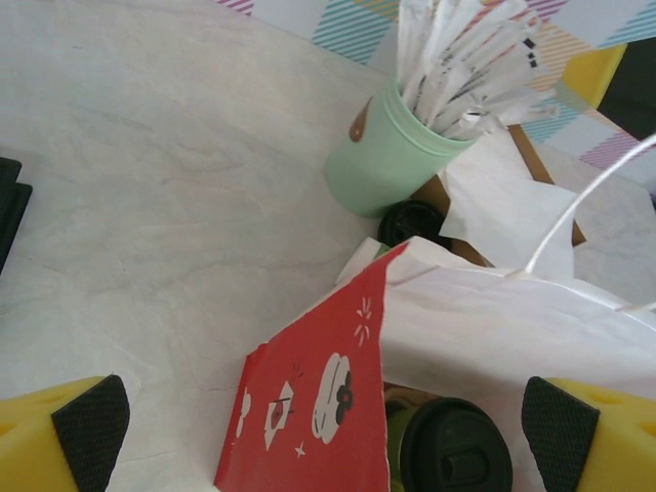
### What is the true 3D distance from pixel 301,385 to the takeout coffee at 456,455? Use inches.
5.5

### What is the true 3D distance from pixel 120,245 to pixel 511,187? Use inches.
19.4

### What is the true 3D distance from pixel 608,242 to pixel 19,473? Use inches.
31.7

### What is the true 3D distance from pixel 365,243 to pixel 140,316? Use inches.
8.6

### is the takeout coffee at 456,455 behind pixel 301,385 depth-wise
yes

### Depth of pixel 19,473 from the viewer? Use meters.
0.063

